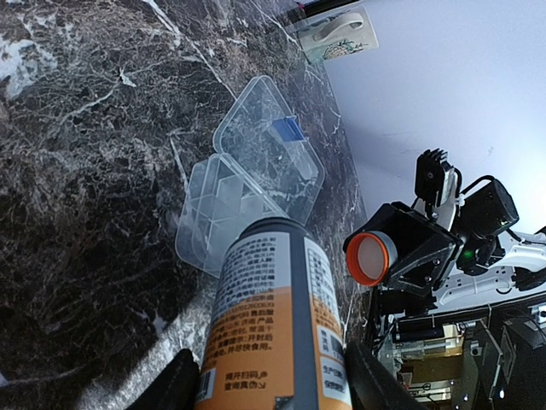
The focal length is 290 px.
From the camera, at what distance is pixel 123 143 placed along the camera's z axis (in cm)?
12.4

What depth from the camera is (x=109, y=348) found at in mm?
96

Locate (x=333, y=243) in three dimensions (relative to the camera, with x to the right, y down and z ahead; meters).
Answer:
(0.095, 0.052, 0.404)

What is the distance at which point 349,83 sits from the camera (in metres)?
0.719

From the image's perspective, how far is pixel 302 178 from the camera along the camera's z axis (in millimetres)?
334

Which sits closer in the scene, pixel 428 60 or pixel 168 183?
pixel 168 183

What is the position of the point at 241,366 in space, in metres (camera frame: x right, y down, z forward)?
(-0.007, 0.045, 0.074)

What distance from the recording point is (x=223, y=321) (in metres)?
0.093

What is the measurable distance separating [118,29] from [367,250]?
25.5 cm

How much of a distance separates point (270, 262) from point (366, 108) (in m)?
0.728

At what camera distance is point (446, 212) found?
26.6 cm

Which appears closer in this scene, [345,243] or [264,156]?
[264,156]

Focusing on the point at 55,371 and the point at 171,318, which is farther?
the point at 171,318

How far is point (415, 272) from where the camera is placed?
266 mm

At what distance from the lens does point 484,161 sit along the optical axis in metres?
0.638

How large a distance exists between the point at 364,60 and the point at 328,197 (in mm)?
488

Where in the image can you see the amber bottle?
[271,316]

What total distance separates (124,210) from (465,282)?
2.107 ft
